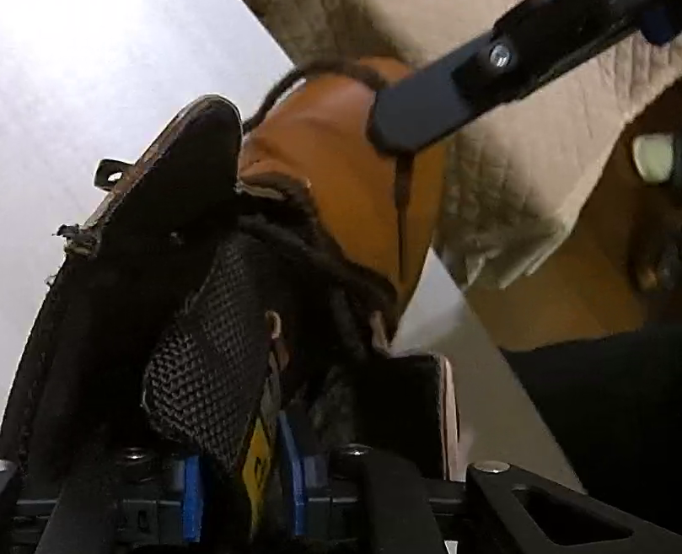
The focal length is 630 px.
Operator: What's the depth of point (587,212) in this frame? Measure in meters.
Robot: Point (587,212) sits about 1.433 meters away.
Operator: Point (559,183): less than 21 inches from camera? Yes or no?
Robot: no
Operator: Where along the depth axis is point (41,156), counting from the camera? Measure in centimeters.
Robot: Around 25.5 centimeters.
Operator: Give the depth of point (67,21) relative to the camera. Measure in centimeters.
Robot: Roughly 26.7 centimeters from the viewpoint.
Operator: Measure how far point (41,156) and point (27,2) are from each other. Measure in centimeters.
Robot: About 8.3 centimeters, straight-line.
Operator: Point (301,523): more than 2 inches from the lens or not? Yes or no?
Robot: yes
